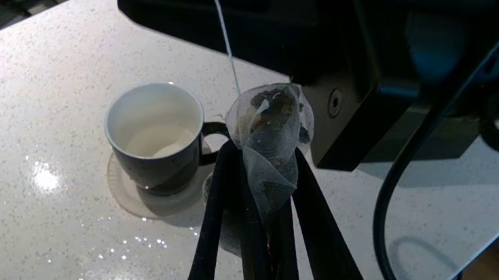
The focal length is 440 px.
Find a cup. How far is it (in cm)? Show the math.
Position in the image: (156, 128)
Edge pixels: (123, 170), (198, 99)
Apparent span = √((198 - 123)² + (170 - 99)²) = 103 px
Actual span ≈ 9.5 cm
Depth = focal length × actual span / apparent span = 440 × 9.5 / 103 = 40.6 cm
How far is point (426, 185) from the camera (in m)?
0.486
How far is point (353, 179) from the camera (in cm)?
48.7
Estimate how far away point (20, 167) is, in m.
0.488
